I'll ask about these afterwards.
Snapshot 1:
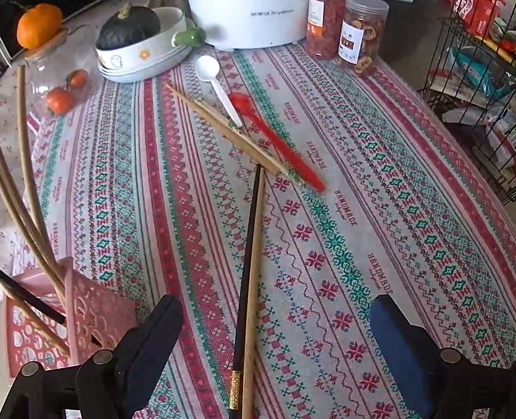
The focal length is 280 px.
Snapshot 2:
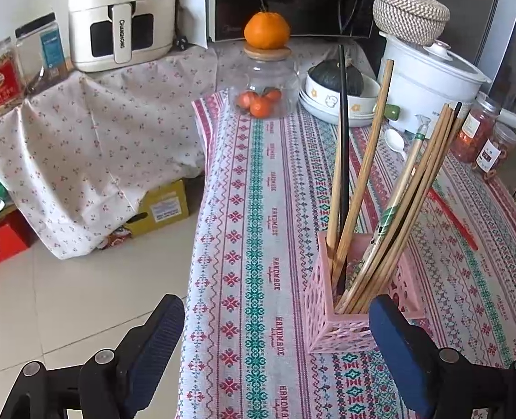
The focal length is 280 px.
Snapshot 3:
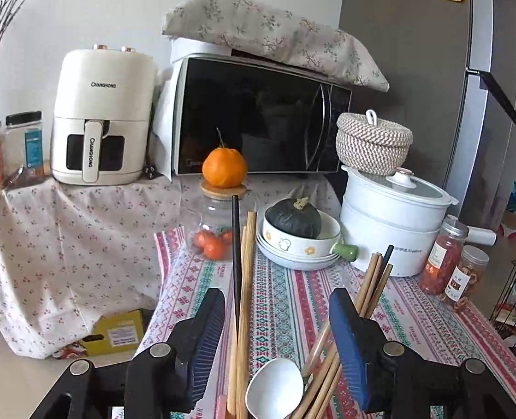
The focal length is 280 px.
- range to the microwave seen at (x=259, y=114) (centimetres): 61.5
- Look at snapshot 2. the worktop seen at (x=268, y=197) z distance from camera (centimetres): 37.8
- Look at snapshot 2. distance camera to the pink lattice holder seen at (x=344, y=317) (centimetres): 17.0
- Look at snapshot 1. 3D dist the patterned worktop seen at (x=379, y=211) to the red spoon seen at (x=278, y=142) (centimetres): 13.3
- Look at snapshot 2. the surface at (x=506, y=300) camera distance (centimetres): 26.8
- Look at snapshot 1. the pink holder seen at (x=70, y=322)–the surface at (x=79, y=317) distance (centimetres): 0.9
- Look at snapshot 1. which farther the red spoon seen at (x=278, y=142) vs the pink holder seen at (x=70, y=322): red spoon
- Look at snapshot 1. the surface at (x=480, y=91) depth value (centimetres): 34.7
